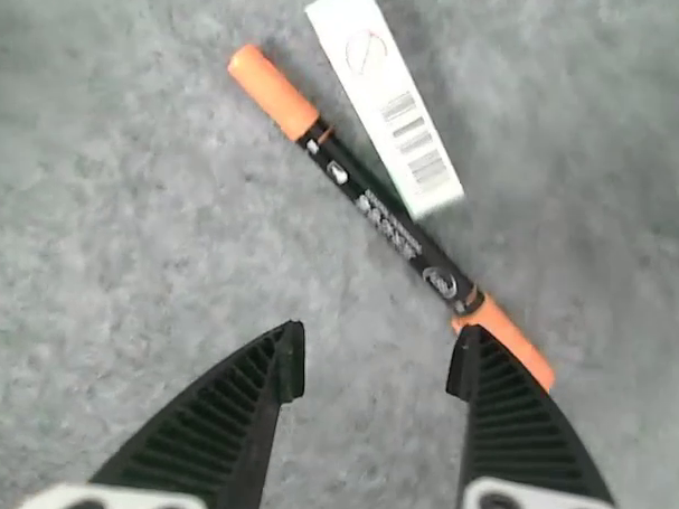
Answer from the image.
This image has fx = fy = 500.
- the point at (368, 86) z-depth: 13.2cm.
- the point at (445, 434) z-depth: 18.6cm.
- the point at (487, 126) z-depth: 14.4cm.
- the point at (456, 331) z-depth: 16.7cm.
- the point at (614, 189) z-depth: 14.9cm.
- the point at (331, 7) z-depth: 12.5cm.
